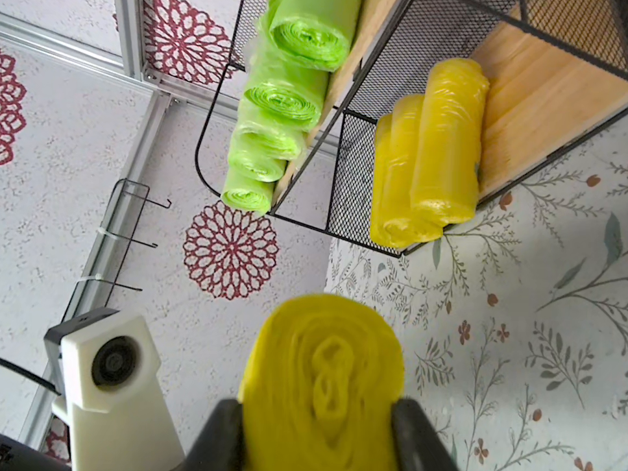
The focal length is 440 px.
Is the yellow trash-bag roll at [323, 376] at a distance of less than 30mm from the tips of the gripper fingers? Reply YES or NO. YES
